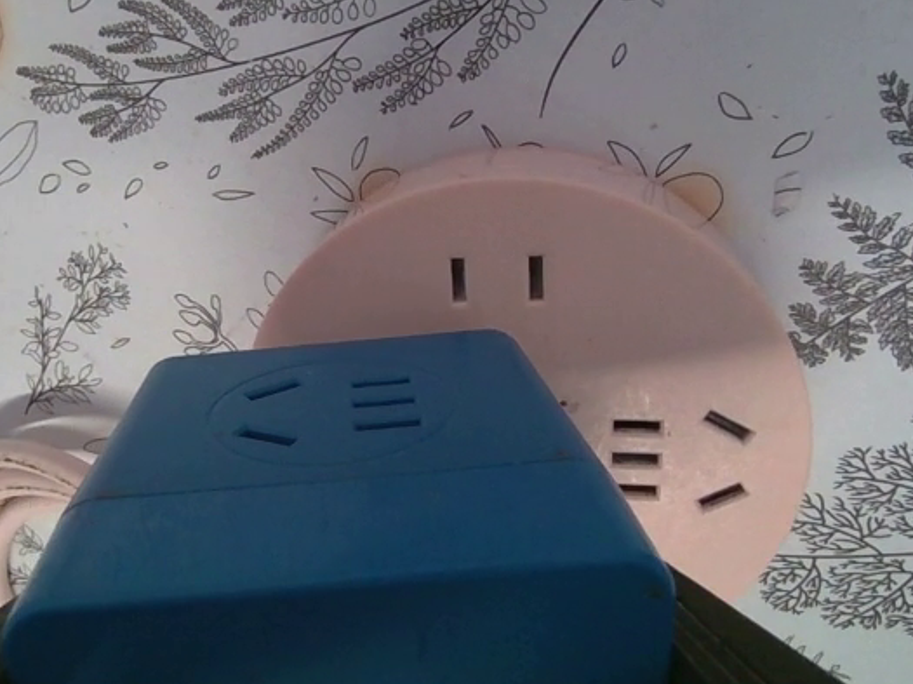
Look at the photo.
Q1. Left or right: which way must the jaws travel to line up with the round pink socket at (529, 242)?
A1. right

Q2. For a straight-on approach to the blue cube plug, what lateral and vertical repositioning does the gripper need first, in centimeters? Digits only. Use signs: + is right and up.
A2. [-0.1, +2.4]

Q3. Determine if the end effector, advanced 3cm along its pointing direction, would still be short of the round pink socket.
A3. yep

